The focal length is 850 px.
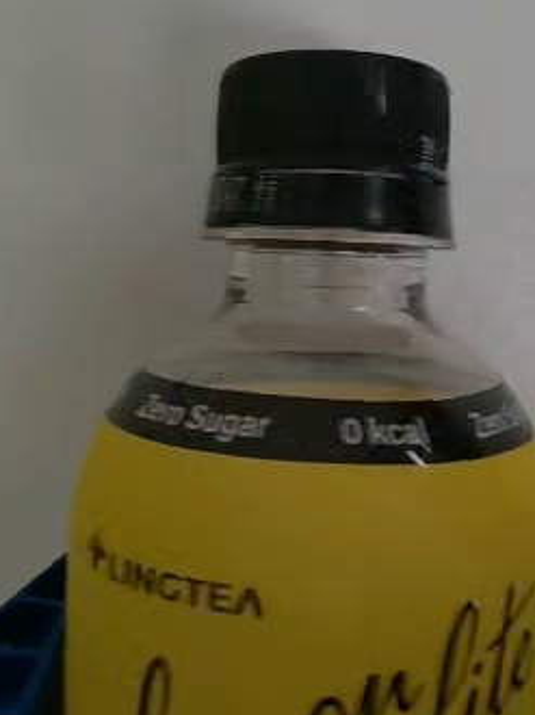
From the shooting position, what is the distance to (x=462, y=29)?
139 mm

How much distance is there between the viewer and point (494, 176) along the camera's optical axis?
141 mm

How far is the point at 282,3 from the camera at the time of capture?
14.1 cm

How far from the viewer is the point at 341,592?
94 millimetres

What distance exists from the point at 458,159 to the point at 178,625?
8.8cm

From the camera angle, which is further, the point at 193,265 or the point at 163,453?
the point at 193,265

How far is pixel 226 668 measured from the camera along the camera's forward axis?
0.096 meters

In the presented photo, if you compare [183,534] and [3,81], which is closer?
[183,534]

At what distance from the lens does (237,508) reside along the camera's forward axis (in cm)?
9.6

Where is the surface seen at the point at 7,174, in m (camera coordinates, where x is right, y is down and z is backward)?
(-0.045, -0.032, -0.150)

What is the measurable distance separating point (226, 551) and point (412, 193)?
4.9 cm

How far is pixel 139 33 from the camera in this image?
0.475ft

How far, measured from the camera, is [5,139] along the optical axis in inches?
5.88

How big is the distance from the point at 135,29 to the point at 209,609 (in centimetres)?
9.9

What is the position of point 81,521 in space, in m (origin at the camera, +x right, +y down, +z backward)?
(-0.023, 0.020, -0.110)

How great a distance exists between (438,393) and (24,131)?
3.49 inches

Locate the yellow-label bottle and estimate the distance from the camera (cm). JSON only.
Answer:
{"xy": [310, 629], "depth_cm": 9.4}
